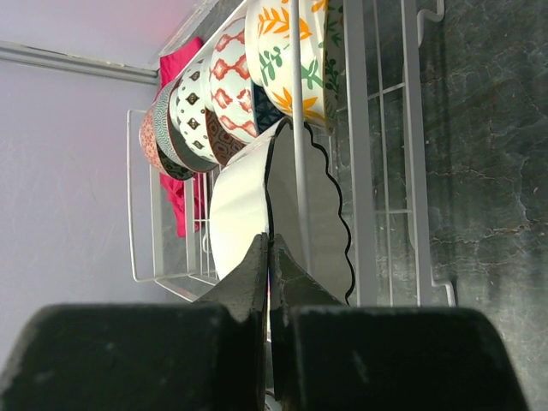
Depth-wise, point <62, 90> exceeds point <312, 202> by 60.8 cm.
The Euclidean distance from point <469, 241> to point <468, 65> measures 12.1 cm.
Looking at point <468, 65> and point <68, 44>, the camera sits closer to point <468, 65>.
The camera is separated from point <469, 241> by 23.0 cm.
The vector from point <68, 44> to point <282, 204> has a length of 80.1 cm.
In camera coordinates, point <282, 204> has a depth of 16.1 cm.
